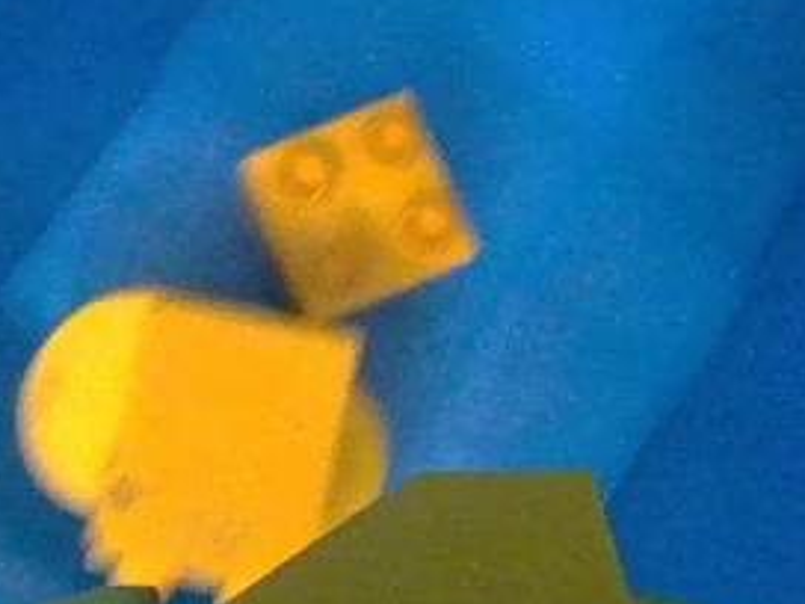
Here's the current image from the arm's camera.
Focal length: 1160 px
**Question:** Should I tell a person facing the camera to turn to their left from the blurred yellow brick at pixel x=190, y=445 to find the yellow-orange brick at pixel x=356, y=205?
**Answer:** yes

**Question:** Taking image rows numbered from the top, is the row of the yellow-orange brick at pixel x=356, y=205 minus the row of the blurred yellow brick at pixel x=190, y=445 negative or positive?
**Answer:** negative

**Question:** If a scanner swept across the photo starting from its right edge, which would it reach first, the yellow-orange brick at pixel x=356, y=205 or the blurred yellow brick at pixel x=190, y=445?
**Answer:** the yellow-orange brick

